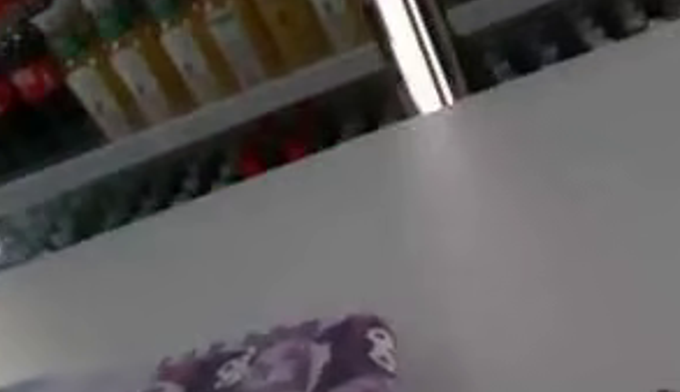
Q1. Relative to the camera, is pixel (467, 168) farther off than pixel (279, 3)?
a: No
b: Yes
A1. a

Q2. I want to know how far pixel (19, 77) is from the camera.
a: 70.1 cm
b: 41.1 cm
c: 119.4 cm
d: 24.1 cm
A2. c

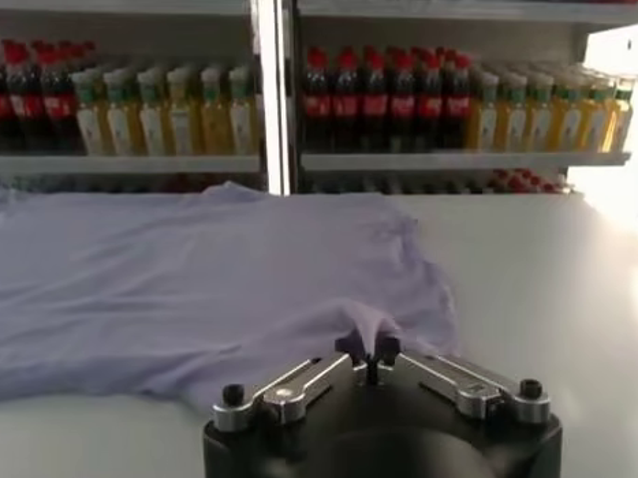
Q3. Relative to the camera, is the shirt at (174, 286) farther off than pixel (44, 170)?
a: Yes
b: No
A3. b

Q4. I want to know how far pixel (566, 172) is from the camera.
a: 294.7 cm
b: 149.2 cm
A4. b

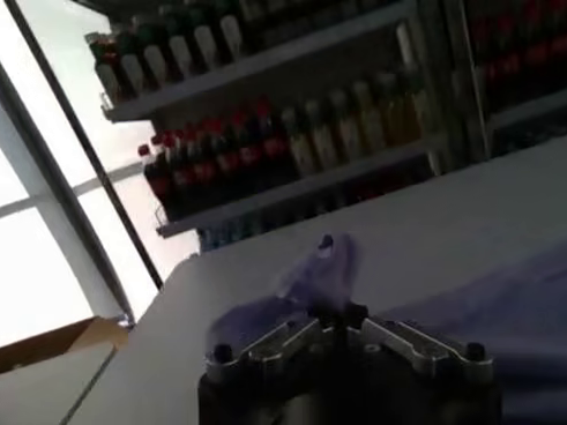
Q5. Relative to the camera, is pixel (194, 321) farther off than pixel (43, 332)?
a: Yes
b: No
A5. b

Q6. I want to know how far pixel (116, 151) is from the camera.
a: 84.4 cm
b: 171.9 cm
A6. b

